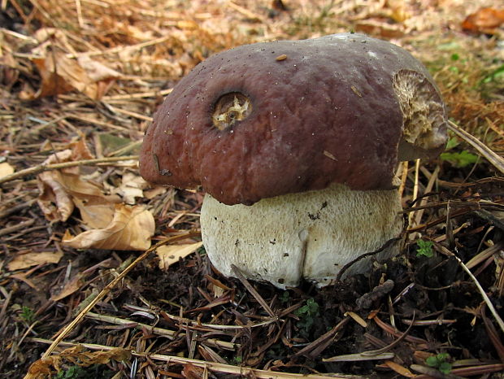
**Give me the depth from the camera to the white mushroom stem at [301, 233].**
around 0.187 meters

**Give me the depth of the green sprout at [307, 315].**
around 0.185 meters

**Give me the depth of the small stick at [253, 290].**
around 0.199 meters

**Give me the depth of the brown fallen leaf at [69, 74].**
around 0.374 meters

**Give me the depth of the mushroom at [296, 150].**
around 0.160 meters

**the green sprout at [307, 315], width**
around 0.008 meters

